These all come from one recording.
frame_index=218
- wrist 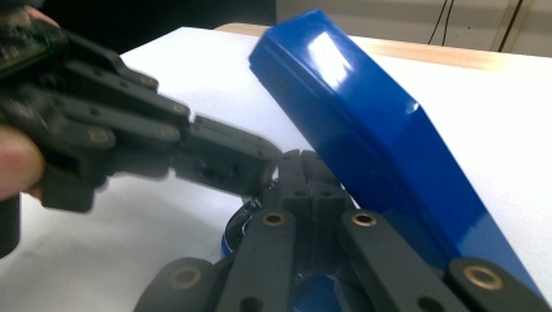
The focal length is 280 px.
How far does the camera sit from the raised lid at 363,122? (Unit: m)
approximately 0.079 m
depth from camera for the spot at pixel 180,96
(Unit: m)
approximately 0.273 m
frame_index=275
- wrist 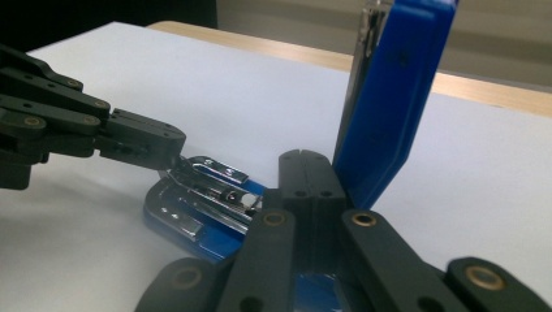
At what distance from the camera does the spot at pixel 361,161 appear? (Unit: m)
approximately 0.084 m
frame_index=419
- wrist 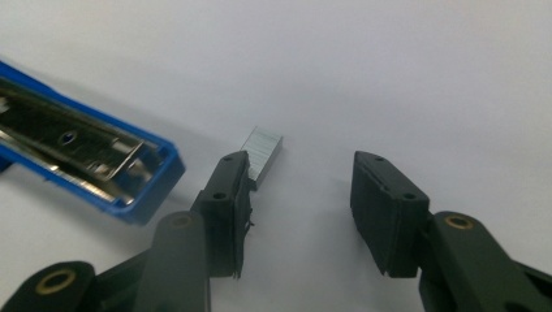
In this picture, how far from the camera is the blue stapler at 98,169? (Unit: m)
approximately 0.074 m
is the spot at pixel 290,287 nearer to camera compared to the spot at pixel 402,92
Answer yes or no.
yes
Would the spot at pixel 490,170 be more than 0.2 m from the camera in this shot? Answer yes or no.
no
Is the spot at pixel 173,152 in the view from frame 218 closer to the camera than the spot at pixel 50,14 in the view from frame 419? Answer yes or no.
yes
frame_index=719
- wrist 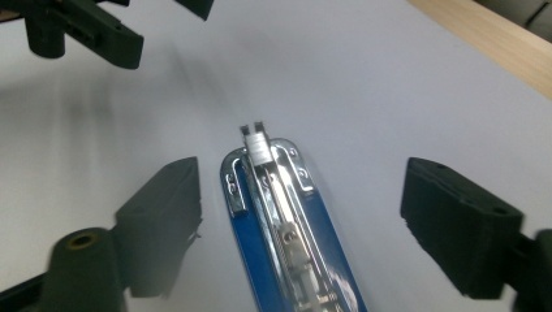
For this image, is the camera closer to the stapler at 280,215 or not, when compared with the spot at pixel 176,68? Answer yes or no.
yes
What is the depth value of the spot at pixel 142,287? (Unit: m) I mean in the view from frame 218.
approximately 0.132 m
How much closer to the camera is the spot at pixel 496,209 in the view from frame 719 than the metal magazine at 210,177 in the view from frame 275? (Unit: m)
0.102 m
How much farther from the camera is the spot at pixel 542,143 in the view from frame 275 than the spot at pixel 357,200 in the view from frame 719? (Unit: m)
0.049 m
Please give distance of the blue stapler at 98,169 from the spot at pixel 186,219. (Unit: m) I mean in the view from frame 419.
approximately 0.030 m
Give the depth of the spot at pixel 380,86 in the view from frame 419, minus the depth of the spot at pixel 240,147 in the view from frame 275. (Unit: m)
-0.083 m
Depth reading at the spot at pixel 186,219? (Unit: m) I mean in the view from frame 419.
approximately 0.065 m
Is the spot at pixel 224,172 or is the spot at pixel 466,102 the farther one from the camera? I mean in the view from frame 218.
the spot at pixel 466,102
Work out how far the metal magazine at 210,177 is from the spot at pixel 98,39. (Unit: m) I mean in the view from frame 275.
approximately 0.368 m
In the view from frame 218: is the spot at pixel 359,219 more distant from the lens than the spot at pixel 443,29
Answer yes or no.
no
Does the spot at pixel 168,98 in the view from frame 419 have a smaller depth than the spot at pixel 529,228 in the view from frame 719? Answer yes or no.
yes
